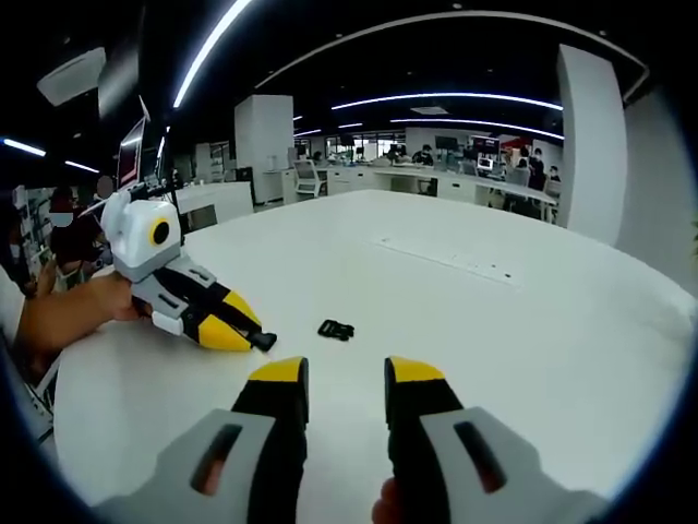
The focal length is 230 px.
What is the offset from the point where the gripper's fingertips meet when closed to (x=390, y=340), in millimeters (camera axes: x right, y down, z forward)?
(28, 16, 75)

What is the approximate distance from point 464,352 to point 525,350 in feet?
0.228

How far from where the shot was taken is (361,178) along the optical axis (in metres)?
2.649

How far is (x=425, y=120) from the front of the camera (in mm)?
4273

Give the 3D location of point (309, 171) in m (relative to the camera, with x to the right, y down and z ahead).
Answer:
(-0.559, -1.308, 3.128)

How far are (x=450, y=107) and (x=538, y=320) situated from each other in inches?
211.63

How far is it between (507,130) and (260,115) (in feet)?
17.266

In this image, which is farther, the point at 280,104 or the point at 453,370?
the point at 280,104

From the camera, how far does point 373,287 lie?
0.286 meters

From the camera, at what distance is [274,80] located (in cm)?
318.2

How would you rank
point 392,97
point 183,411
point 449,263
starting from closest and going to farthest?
point 183,411
point 449,263
point 392,97

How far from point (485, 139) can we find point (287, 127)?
3.903 m

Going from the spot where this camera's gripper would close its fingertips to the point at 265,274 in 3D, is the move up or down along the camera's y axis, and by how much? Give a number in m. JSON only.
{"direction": "up", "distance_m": 0.038}

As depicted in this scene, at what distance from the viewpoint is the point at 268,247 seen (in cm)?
42.4

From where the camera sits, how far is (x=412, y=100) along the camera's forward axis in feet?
12.659

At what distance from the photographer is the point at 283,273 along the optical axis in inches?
12.83

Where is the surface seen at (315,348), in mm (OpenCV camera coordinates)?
(-29, 77, 196)

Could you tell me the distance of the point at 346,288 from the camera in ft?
0.937

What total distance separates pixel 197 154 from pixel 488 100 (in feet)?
21.581

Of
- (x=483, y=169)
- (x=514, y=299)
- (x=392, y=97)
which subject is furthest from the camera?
(x=392, y=97)

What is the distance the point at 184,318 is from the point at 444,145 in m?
4.930

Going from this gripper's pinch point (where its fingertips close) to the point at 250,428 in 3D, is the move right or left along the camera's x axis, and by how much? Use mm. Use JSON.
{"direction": "left", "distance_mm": 41}

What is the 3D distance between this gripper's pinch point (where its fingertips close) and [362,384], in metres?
0.050

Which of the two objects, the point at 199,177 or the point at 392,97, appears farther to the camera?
the point at 199,177

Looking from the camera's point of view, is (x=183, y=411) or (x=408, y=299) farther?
(x=408, y=299)

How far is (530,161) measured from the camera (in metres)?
2.714

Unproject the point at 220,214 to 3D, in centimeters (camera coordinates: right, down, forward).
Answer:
(-117.0, -44.3, 187.0)
